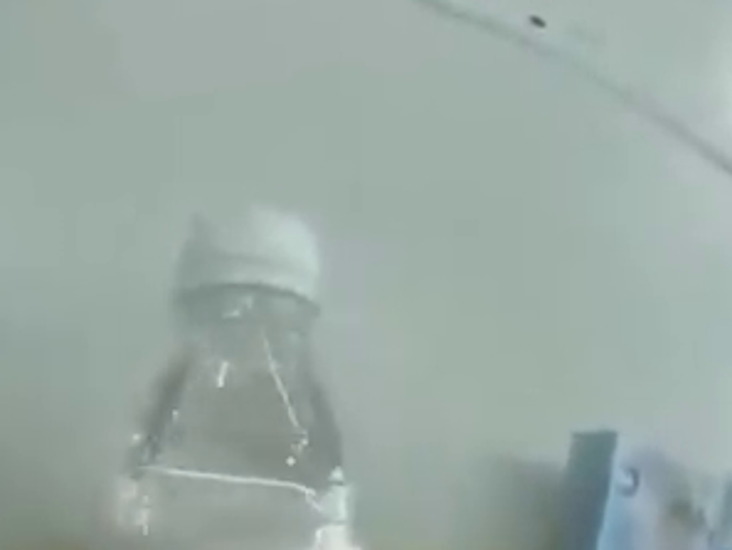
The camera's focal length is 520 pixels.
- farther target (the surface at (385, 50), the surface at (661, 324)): The surface at (385, 50)
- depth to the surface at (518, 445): 15 cm
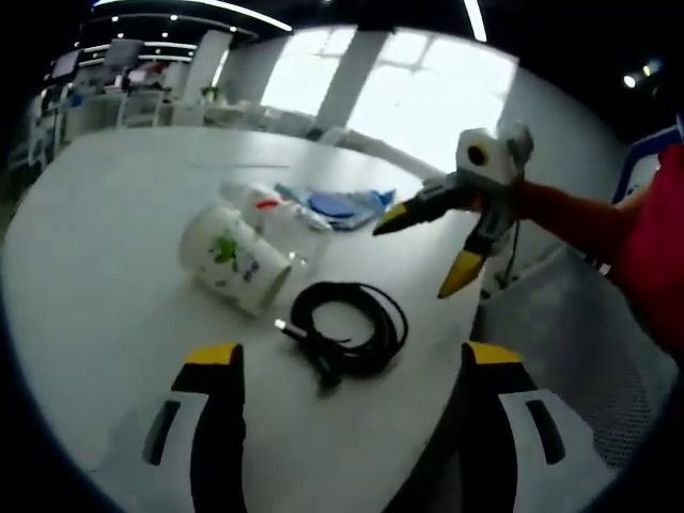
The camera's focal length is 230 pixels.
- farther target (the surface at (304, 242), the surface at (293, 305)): The surface at (304, 242)
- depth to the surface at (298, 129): 239 cm
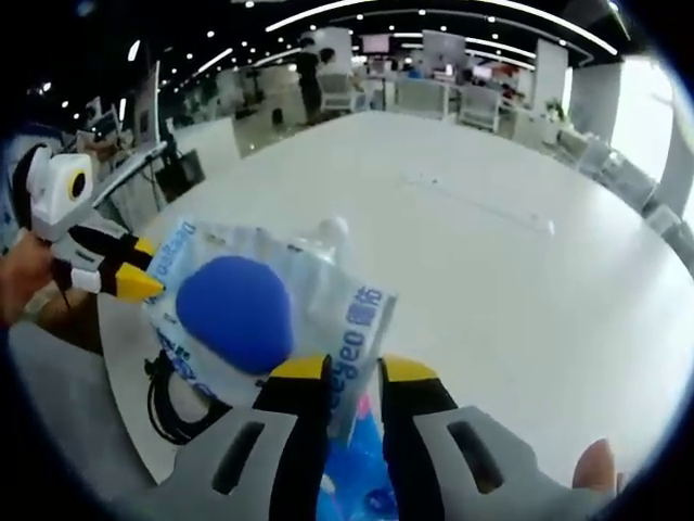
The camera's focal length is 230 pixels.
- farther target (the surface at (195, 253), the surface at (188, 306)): The surface at (195, 253)
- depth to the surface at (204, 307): 14 cm
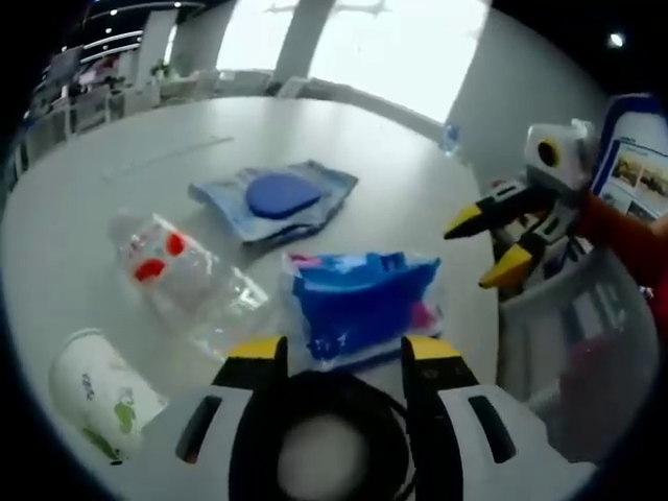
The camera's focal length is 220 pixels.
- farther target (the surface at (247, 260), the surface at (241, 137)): The surface at (241, 137)
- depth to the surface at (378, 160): 53 cm
